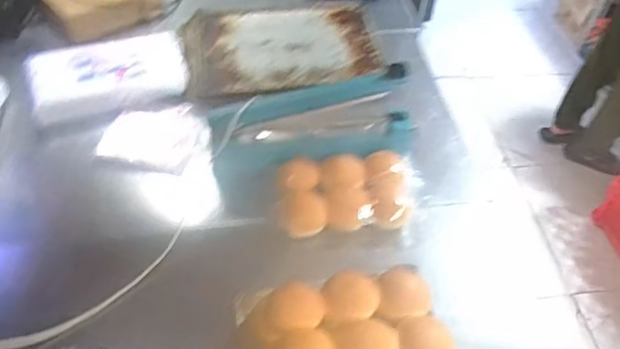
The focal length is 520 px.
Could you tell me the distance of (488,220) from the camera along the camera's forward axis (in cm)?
185.3

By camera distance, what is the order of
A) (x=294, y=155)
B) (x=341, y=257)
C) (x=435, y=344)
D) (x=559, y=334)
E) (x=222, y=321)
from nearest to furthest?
(x=435, y=344)
(x=222, y=321)
(x=341, y=257)
(x=294, y=155)
(x=559, y=334)

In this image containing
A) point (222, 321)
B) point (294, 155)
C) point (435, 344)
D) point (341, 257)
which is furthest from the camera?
point (294, 155)

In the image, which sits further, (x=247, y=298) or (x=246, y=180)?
(x=246, y=180)

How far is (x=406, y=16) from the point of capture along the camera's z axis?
5.371ft

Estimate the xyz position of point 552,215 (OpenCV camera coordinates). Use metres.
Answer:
(0.912, 0.157, 1.934)

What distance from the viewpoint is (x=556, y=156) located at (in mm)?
2182

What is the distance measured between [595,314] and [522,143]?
807 mm

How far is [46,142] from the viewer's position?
3.591 ft

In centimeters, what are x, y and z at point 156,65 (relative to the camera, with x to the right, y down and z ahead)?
(-35.6, -25.1, 123.3)

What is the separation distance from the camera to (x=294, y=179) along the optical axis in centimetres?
102.9

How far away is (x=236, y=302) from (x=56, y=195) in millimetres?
456

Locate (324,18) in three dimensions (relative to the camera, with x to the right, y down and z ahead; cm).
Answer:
(3.9, -40.8, 140.2)

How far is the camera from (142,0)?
4.662 ft

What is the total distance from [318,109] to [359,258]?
0.308 m

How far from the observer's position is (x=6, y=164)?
1095mm

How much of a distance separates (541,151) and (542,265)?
59.7cm

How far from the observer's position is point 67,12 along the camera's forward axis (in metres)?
1.338

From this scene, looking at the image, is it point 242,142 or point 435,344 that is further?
point 242,142

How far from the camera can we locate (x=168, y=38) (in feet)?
4.361

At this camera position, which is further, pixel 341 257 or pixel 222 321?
pixel 341 257

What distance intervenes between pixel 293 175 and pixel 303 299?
0.302 meters

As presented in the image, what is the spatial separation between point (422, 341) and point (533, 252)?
4.051 ft
